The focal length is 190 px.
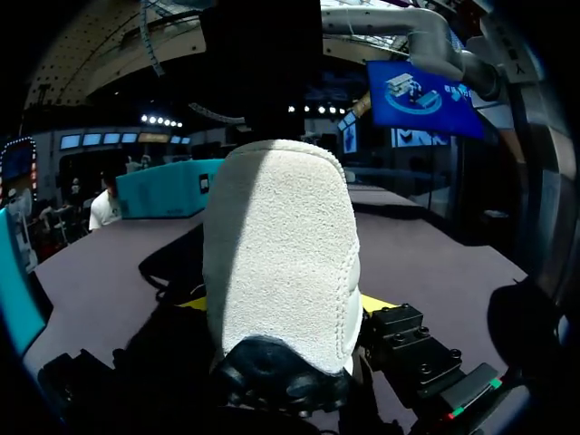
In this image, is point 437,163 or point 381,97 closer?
point 381,97

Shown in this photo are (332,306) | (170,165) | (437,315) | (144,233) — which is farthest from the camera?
(170,165)

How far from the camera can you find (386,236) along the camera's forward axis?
0.956ft

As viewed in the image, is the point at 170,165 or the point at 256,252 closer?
the point at 256,252

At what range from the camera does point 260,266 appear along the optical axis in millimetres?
66

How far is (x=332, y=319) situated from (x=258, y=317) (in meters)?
0.026

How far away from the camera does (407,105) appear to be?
1.126 m

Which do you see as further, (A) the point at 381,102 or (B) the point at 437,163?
(B) the point at 437,163

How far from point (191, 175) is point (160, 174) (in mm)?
85

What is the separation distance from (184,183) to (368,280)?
0.432 m

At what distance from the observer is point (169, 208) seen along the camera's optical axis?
0.425 m

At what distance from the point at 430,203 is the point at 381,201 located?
159.7 centimetres

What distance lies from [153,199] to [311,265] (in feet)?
1.705

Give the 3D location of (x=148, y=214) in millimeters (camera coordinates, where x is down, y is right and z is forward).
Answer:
(-21, -396, 437)

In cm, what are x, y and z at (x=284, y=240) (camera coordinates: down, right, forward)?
(0.7, -0.2, 6.8)

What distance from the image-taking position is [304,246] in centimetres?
6.8

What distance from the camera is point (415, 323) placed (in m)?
0.062

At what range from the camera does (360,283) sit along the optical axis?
0.182 metres

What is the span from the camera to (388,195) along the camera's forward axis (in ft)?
2.090

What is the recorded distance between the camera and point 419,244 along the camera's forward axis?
0.825ft

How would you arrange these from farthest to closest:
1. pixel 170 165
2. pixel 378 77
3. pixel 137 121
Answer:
1. pixel 137 121
2. pixel 378 77
3. pixel 170 165

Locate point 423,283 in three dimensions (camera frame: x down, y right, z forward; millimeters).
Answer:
(67, 147, 163)

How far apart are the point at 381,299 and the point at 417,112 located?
1.641m
